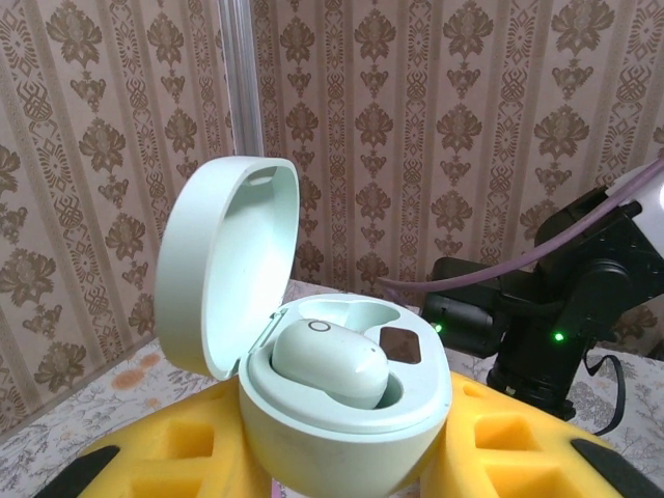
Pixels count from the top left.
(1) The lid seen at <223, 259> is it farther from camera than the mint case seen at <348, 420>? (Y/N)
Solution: Y.
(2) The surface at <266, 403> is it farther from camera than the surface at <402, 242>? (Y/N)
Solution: N.
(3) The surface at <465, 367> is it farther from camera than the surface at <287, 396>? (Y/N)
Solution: Y.
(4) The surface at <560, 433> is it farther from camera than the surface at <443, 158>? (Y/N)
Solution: N.
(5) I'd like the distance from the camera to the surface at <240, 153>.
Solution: 79.3 cm.
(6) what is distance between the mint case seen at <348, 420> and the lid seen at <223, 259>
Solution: 4.6 cm.
